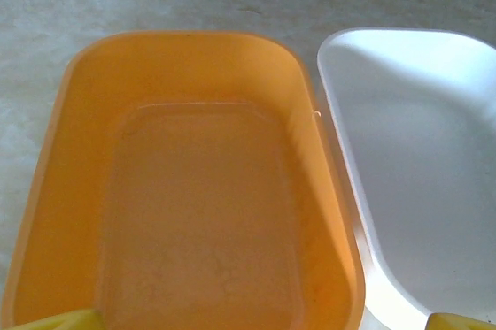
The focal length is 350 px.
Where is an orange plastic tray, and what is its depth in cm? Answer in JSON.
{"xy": [185, 217], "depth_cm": 24.6}
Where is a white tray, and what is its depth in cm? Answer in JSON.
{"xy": [441, 122], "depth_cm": 31.9}
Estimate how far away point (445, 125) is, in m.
0.317
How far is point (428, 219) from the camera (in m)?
0.264
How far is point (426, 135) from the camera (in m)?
0.309
